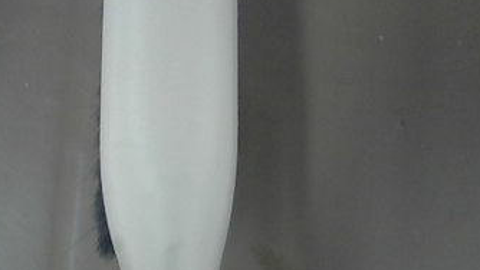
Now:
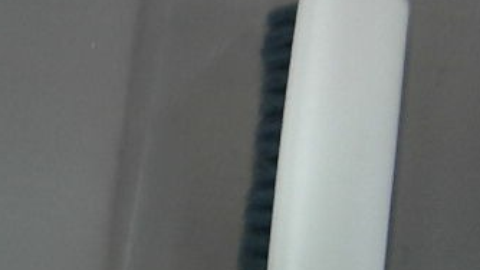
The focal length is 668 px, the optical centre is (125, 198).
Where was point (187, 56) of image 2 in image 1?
out of view
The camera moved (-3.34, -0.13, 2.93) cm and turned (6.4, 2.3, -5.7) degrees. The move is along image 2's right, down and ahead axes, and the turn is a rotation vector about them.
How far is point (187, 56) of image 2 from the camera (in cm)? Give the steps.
Same point in image 1: out of view, so can't triangulate
Estimated depth: about 29.4 cm
